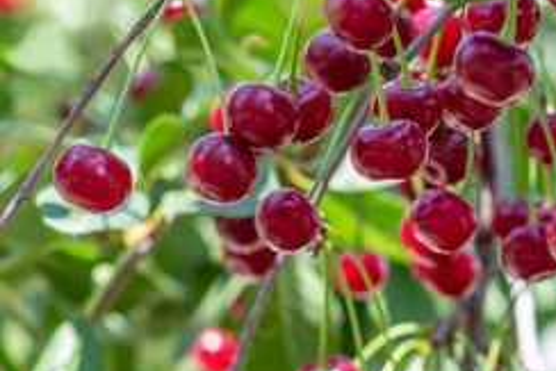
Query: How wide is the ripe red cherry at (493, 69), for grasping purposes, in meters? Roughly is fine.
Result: My estimate is 0.02 meters.
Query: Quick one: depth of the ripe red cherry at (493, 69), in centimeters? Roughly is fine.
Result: I'd say 44 centimeters.
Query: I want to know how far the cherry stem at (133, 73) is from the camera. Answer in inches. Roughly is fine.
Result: Roughly 18 inches from the viewpoint.
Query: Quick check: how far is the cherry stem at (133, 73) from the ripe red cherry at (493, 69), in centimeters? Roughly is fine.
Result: Around 9 centimeters.
